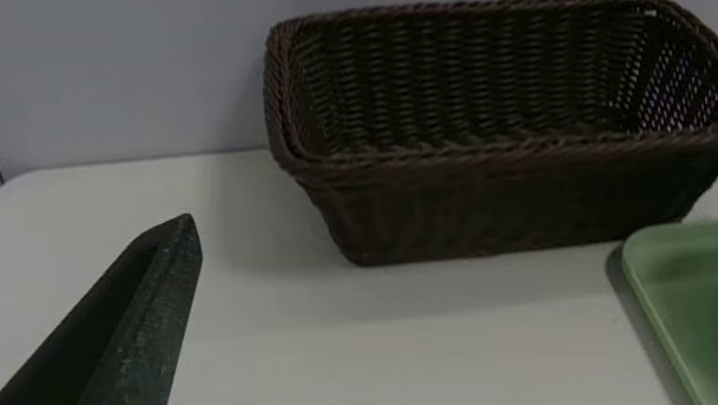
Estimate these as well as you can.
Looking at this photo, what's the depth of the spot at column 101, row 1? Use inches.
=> 21.6
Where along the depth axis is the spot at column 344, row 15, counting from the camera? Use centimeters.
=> 55.3
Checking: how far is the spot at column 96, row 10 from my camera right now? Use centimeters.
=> 55.1
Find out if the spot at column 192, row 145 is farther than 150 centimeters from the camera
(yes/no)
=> no
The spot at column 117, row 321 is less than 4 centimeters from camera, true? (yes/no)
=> no
